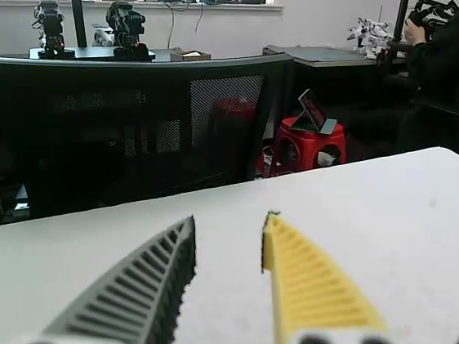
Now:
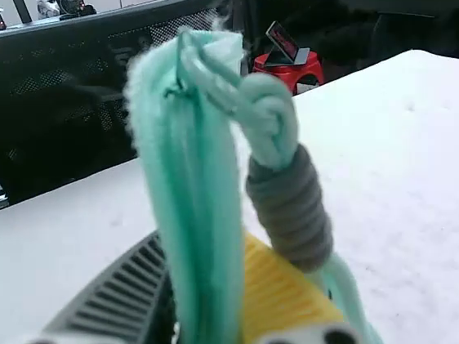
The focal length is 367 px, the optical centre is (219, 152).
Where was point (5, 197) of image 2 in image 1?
[27, 206]
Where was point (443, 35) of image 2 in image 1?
out of view
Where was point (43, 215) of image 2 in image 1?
[68, 233]
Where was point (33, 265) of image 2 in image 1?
[50, 281]
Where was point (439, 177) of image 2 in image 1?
[451, 280]
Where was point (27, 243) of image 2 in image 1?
[48, 258]
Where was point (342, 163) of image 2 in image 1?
[359, 244]
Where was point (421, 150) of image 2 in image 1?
[437, 249]
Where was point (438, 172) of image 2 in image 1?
[450, 274]
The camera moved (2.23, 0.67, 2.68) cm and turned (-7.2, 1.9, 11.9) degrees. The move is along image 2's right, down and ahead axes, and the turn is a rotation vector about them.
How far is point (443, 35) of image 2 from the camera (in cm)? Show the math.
Same point in image 1: out of view, so can't triangulate
Depth: about 134.6 cm
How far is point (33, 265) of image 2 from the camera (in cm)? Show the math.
Same point in image 1: (50, 281)
Lens distortion: small
Corrected for the turn = (50, 281) rotated by (7.2, -1.9, -11.9) degrees = (67, 265)
Parallax in x = 67 - 33 = 34 px
Pixels from centre = 67 - 219 = -152 px
Depth = (focal length * move right - pixels from centre * move ahead) / parallax = (367 * 2.23 - (-152) * 2.68) / 34 = (818.41 - (-407.36)) / 34 = 1225.77 / 34 = 36.1 cm
